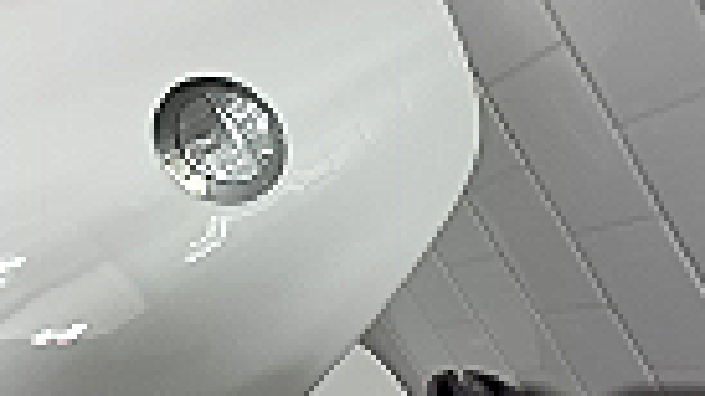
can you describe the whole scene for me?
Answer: a glossy white surface with a curved edge fills most of the left side, with a shiny round metal piece set into it. grey rectangular tiles with thin lines between them run diagonally down the right. something black pokes in at the bottom edge, and a bit of another white object shows near it.
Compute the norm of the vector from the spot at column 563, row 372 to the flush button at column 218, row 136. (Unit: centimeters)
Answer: 44.9 centimetres.
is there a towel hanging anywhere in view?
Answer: no, there's no towel in view.
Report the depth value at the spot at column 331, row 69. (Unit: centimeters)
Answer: 25.1 centimetres.
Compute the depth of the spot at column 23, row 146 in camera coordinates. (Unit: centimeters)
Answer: 16.1 centimetres.
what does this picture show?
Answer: a close, blurry view of a shiny white fixture with a round chrome-looking piece in it, next to grey tiles.
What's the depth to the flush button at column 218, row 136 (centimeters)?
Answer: 20.3 centimetres.
